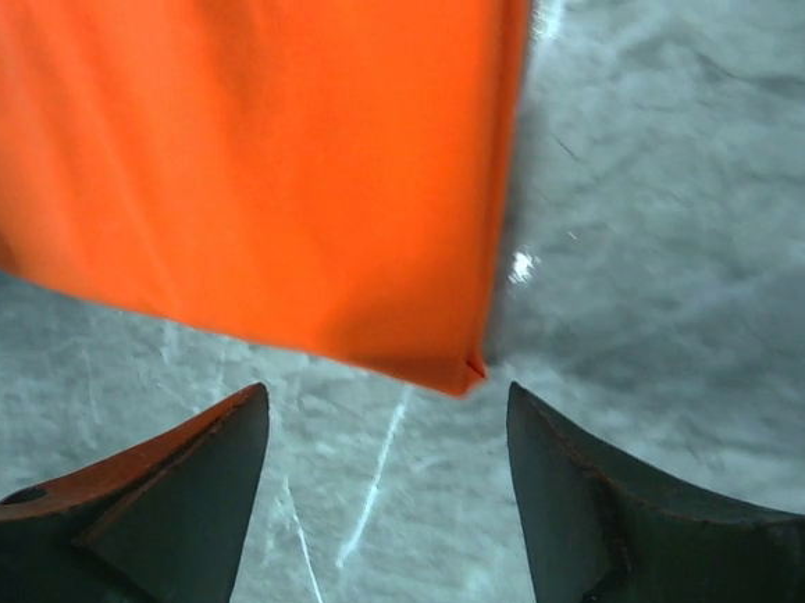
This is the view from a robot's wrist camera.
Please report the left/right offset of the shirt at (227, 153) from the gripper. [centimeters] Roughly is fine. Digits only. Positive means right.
-5
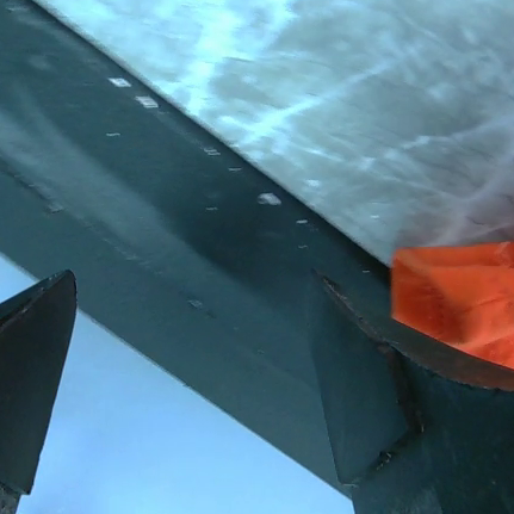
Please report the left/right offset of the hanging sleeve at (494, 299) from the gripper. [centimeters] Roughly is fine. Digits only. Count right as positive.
9
